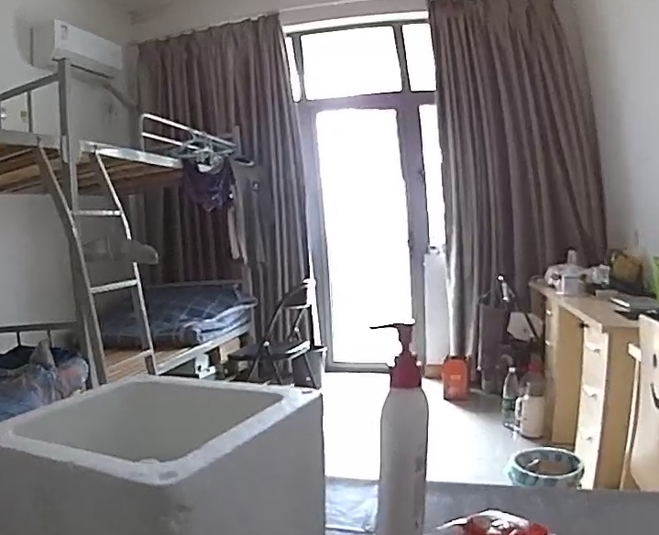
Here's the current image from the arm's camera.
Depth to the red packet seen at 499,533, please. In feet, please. 1.4 ft.
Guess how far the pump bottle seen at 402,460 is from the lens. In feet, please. 1.4 ft.
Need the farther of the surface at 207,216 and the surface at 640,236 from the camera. The surface at 207,216.
